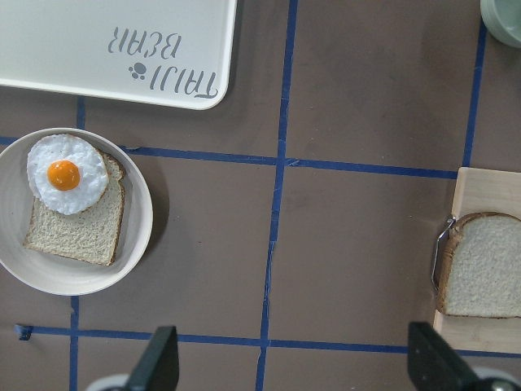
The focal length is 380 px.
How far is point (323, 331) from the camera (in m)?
0.50
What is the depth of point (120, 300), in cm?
48.3
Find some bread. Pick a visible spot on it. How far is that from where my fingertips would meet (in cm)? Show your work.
Where the fingertips would meet: at (290, 334), depth ≈ 16.0 cm
Bread: at (480, 277), depth ≈ 47.1 cm
Ahead = object depth − fingertip depth = 47.1 − 16.0 = 31.1 cm
Right of the fingertips ≈ 26.0 cm
Down from the fingertips ≈ 4.6 cm
Total distance = √(ahead² + right² + down²) = √(31.1² + 26.0² + 4.6²) = 40.8 cm
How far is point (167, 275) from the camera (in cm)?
48.1
